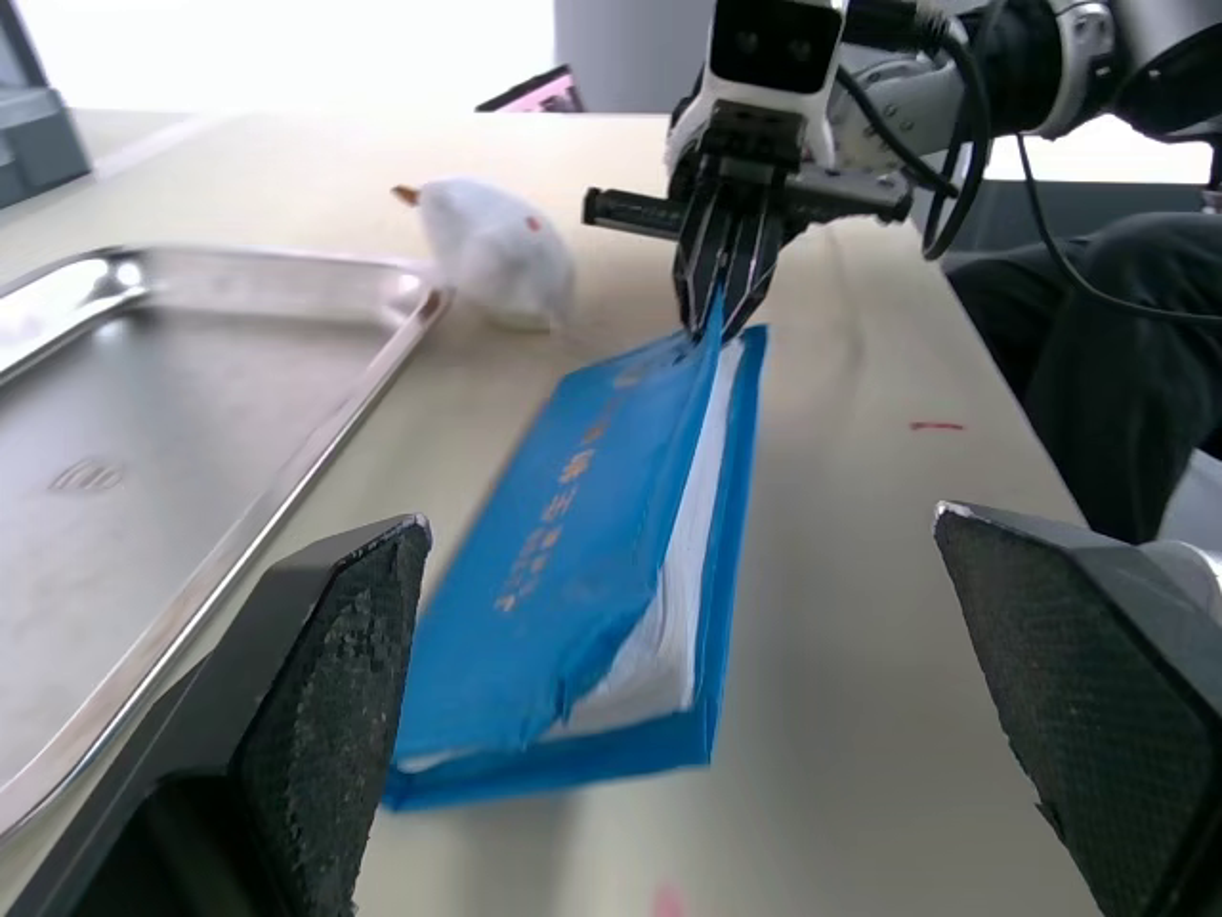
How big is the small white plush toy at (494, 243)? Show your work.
Actual size ≈ 7.2 cm
Opposite edges: (457, 179), (545, 329)
Apparent size = √((545 - 457)² + (329 - 179)²) = 174 px
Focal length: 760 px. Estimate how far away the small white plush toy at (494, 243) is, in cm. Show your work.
Depth = focal length × actual size / apparent size = 760 × 7.2 / 174 = 31.4 cm
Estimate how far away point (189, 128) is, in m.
0.676
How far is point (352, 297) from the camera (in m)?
0.370
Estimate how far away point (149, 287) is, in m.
0.387
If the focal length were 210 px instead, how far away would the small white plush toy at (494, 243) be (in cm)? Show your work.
Depth = focal length × actual size / apparent size = 210 × 7.2 / 174 = 8.7 cm
